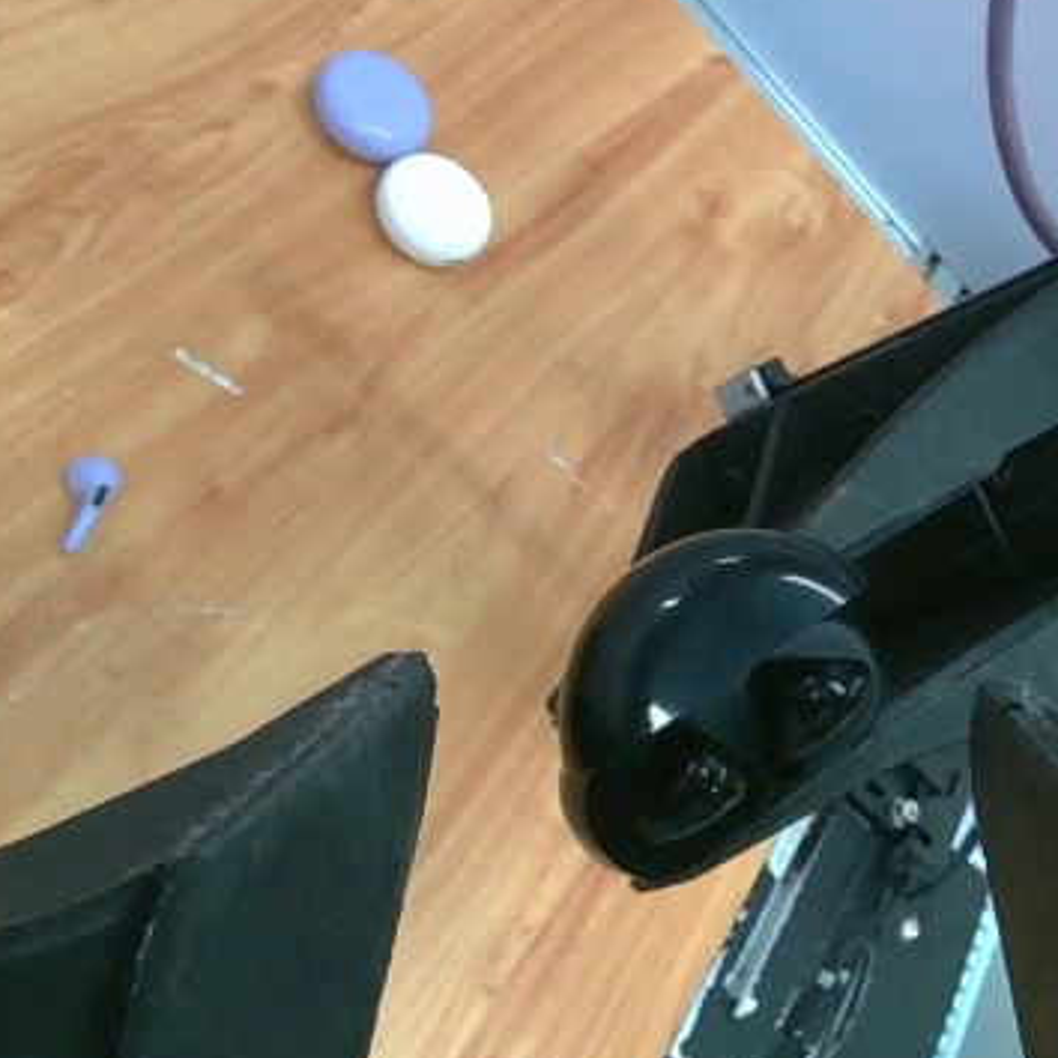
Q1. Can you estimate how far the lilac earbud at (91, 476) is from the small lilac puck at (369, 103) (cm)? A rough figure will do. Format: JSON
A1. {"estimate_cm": 20}

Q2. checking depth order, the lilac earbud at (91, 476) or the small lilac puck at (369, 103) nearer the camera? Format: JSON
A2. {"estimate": "lilac earbud"}

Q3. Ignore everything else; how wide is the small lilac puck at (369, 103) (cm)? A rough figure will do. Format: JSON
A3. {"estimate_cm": 5}

